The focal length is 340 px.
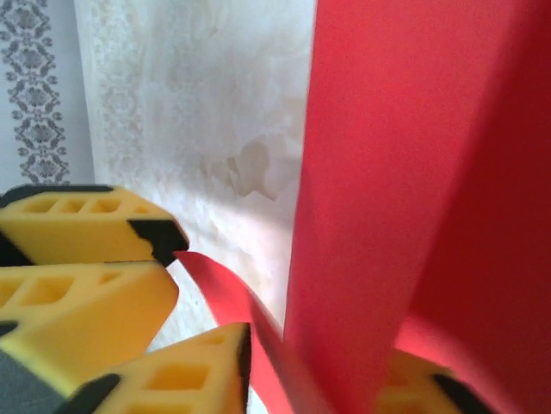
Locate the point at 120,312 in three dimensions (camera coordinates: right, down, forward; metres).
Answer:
(-0.042, 0.027, 0.090)

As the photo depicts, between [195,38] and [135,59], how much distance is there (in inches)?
5.32

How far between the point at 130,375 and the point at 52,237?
7.8 centimetres

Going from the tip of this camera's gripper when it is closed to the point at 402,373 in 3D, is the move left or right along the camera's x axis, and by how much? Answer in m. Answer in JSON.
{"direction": "right", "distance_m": 0.024}

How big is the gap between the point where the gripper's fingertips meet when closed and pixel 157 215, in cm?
6.0

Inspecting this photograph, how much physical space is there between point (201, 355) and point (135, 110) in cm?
29.8

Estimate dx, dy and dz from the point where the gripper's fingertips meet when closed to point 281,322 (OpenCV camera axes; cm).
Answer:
(0.2, 1.7, 6.6)

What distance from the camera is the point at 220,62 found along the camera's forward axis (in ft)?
0.569

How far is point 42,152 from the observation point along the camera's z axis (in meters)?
0.579

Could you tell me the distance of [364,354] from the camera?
0.072 metres

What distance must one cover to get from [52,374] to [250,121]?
0.119 m

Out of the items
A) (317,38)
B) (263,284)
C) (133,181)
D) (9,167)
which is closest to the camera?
(317,38)

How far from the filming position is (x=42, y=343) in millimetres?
77

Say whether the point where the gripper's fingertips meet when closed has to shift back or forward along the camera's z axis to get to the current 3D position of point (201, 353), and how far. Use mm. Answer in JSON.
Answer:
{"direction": "back", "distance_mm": 21}

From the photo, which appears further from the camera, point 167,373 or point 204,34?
point 204,34

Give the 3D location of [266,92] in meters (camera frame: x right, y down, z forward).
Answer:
(-0.004, -0.050, 0.145)

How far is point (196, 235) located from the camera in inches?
9.12

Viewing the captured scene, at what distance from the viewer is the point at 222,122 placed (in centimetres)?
18.0

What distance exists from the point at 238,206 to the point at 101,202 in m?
0.068

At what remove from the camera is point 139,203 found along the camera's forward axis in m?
0.126

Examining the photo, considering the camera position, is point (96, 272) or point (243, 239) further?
point (243, 239)

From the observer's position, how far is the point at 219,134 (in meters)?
0.185

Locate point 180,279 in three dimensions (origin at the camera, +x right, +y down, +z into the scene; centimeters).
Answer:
(-7.7, 5.5, 27.2)

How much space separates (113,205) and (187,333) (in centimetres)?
18.1

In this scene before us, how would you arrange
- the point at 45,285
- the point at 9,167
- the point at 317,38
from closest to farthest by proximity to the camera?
the point at 45,285 < the point at 317,38 < the point at 9,167

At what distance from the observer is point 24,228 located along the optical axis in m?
0.116
